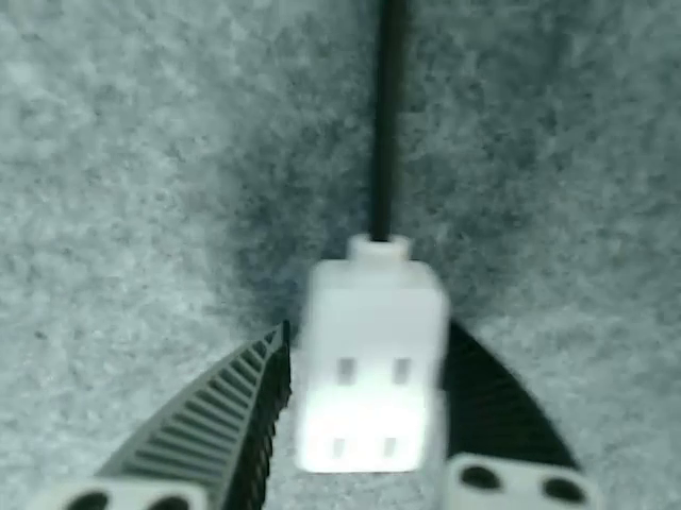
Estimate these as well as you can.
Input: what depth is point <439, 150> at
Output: 104 mm.
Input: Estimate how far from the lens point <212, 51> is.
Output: 92 mm.
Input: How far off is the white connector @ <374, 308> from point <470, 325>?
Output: 38 mm.
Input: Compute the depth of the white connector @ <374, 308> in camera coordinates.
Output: 98 mm.
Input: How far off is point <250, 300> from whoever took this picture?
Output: 116 mm.
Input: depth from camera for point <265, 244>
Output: 110 mm.
